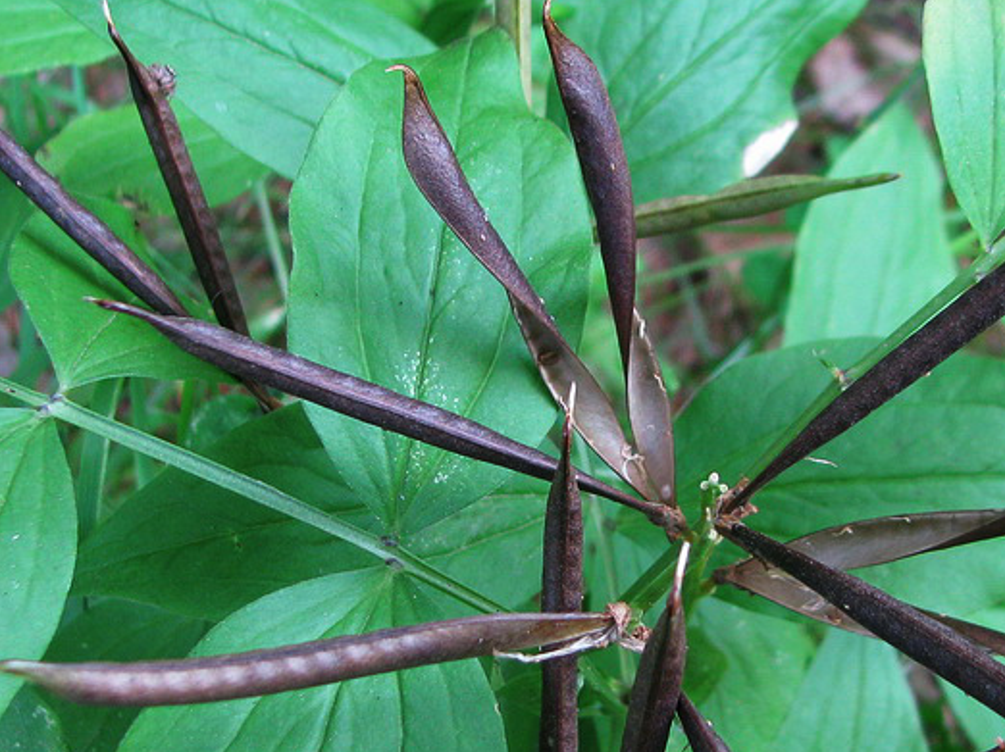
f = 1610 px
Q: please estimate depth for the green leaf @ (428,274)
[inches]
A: 7.2 inches.
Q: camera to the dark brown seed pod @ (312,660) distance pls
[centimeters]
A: 14.7 centimeters.
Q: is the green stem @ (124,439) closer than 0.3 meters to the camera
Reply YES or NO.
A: YES.
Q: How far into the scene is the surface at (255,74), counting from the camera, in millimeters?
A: 213 millimeters.
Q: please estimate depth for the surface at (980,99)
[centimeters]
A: 19.4 centimeters.
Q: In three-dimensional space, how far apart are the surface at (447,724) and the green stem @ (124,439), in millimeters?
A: 47 millimeters.
